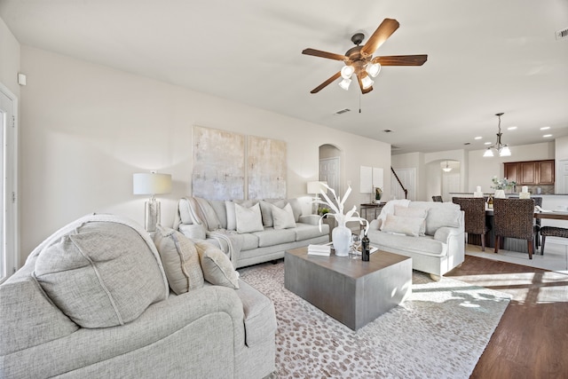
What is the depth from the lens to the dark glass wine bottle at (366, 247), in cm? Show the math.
Opposite edges: (365, 229), (366, 261)
Real size across the line of sight ≈ 31.7 cm
Size in the image = √((366 − 365)² + (261 − 229)²) = 32 px
Focal length ≈ 230 px
Distance = focal length × real size / size in the image = 230 × 31.7 / 32 = 227.8 cm
